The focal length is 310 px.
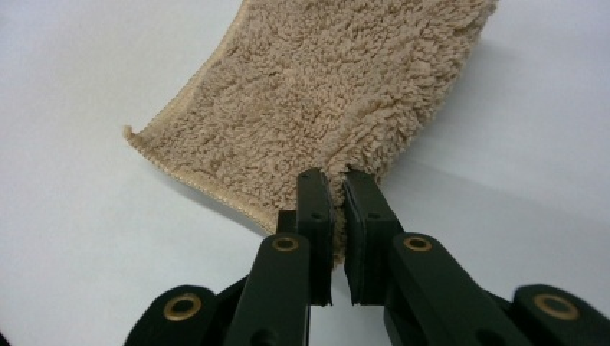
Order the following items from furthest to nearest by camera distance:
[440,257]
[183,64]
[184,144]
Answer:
1. [183,64]
2. [184,144]
3. [440,257]

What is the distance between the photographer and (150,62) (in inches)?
7.94

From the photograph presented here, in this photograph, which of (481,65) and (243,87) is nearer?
(481,65)

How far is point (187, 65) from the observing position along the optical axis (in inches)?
7.52

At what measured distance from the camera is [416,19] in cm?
11.6

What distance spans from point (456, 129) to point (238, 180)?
3.71 inches

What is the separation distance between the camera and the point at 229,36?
17.7cm

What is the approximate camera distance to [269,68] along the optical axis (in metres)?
0.159

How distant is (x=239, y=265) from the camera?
0.135m

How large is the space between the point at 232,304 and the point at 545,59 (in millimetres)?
155

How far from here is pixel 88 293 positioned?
0.496 feet

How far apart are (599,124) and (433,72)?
2.85 inches

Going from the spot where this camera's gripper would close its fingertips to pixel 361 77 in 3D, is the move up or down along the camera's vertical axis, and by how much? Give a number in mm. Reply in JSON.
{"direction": "up", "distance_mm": 45}

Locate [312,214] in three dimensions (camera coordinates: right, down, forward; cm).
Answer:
(0.2, 1.0, 7.6)

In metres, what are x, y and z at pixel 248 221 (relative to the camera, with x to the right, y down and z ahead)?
(-0.025, 0.021, 0.137)

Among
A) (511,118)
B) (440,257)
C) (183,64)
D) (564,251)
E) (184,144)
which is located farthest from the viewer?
(183,64)

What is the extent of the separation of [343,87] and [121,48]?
0.176m

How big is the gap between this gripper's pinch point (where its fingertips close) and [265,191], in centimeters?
2.6

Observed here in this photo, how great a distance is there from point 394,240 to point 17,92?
29.4cm

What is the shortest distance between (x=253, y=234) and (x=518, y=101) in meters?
0.124

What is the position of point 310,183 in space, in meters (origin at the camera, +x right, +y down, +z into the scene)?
(0.002, 0.003, 0.090)

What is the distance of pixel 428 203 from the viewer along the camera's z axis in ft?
0.404

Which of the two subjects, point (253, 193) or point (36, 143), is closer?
point (253, 193)

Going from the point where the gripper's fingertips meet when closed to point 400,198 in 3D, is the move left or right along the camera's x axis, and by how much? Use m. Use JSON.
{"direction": "right", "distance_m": 0.030}

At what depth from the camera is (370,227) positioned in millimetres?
73

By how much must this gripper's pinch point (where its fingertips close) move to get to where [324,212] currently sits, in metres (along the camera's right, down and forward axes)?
(-0.004, 0.003, -0.036)

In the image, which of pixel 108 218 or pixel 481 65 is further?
pixel 108 218
